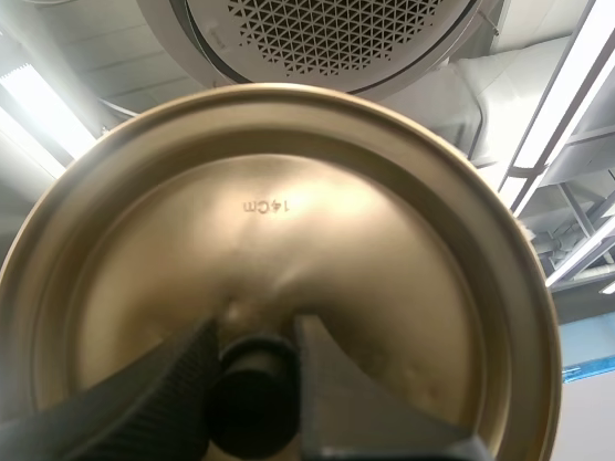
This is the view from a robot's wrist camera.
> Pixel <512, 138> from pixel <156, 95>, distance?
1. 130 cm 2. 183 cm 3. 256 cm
2
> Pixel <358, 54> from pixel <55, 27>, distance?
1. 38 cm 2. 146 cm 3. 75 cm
2
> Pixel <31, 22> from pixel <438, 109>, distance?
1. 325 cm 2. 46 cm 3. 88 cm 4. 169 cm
4
